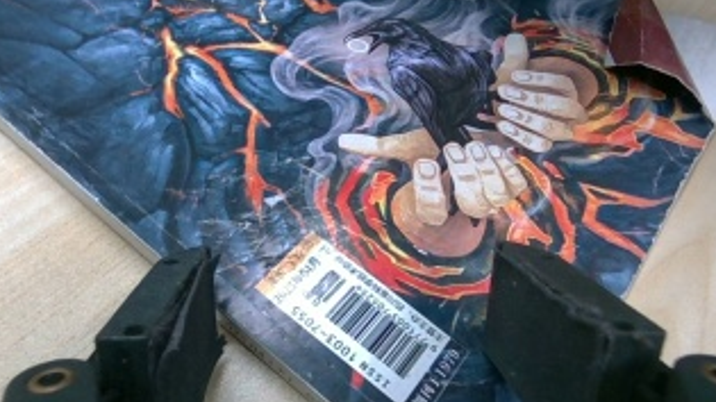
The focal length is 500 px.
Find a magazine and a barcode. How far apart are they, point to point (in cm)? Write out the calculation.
Magazine: at (339, 126), depth ≈ 13.0 cm
Barcode: at (358, 319), depth ≈ 9.7 cm
Difference across the image ≈ 4.6 cm
Depth difference = 13.0 - 9.7 = 3.3 cm
Total distance = sqrt(difference across the image^2 + depth difference^2) = sqrt(4.6^2 + 3.3^2) = 5.7 cm
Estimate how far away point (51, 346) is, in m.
0.106
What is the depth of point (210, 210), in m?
0.106
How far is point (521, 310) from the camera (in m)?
0.082
